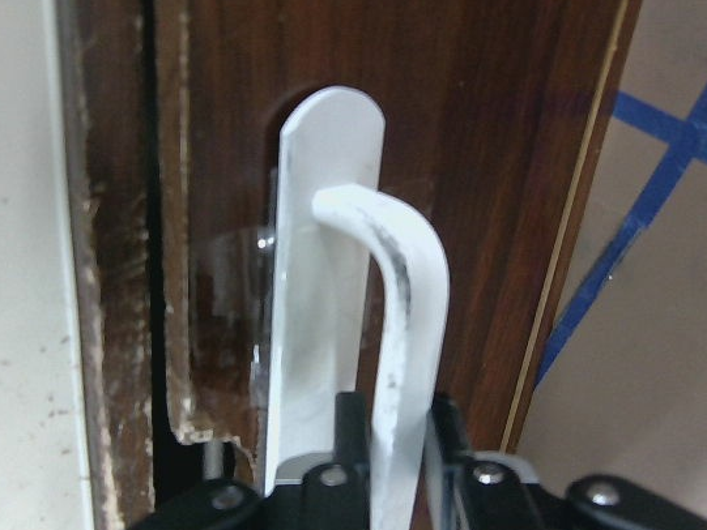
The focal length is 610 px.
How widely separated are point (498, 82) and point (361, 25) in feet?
0.217

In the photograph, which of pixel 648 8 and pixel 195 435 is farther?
pixel 648 8

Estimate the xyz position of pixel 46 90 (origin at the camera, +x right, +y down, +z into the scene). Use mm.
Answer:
(-54, -31, 108)

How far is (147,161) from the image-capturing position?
0.119m

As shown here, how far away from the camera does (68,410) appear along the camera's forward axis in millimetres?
135

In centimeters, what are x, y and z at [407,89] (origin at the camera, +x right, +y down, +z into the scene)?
(1.4, -4.5, 15.7)

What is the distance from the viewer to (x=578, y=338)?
0.893ft

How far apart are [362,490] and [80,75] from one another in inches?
3.48

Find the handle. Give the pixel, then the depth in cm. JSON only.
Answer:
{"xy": [399, 355], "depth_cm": 12.8}

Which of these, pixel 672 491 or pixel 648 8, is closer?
pixel 648 8

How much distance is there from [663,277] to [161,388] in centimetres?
19.5

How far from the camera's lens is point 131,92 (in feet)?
0.370

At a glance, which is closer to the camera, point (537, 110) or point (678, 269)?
point (537, 110)

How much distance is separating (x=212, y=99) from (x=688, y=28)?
0.184 m

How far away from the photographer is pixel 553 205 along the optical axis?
23.9cm

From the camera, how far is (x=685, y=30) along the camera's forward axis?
0.715ft

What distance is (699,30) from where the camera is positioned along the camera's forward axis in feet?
0.706

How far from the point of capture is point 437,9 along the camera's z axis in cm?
15.6
